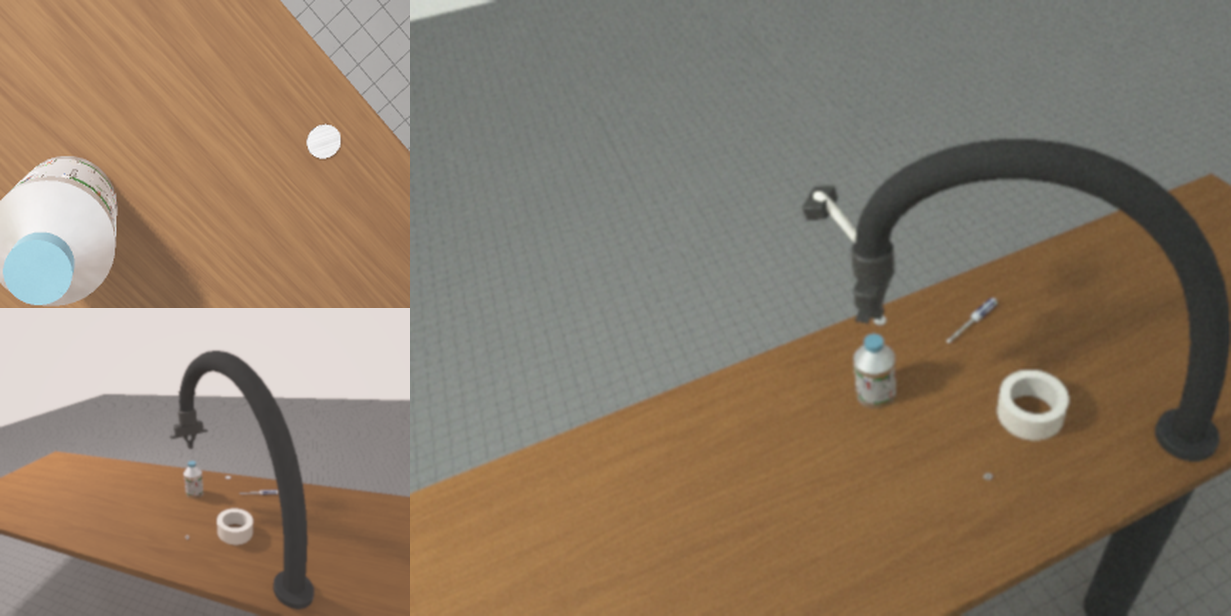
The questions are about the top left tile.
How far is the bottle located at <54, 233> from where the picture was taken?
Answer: 23.4 cm
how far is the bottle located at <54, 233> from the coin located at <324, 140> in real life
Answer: 20.5 cm
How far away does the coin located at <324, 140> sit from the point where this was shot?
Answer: 37.1 cm
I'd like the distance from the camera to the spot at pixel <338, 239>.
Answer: 38.4 cm
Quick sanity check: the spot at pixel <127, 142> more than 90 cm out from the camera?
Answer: nope
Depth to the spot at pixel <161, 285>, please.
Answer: 36.8 cm
